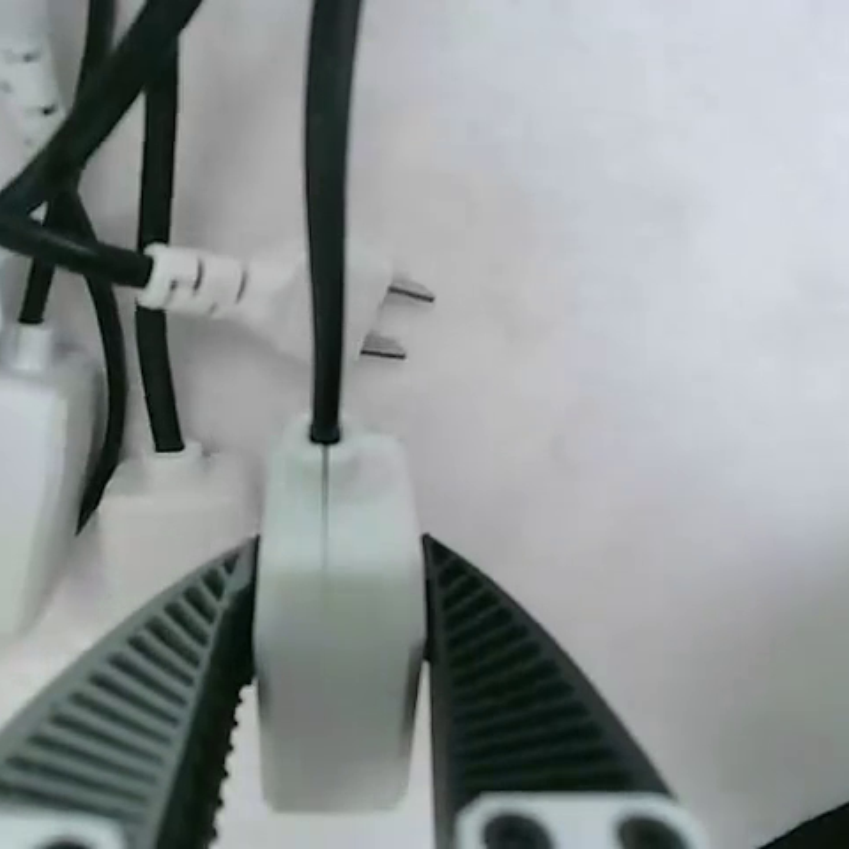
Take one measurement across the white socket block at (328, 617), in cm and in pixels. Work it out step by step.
True span ≈ 2.3 cm
Edge pixels: (254, 613), (422, 622)
Span in the image = sqrt((422 - 254)^2 + (622 - 613)^2) = 168 px
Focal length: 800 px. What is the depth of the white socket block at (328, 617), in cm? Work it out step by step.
Depth = focal length * true span / span in the image = 800 * 2.3 / 168 = 11.0 cm
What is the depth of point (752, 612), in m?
0.194
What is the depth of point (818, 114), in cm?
13.4
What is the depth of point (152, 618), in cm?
10.6
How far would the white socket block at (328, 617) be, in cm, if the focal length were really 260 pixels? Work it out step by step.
Depth = focal length * true span / span in the image = 260 * 2.3 / 168 = 3.6 cm
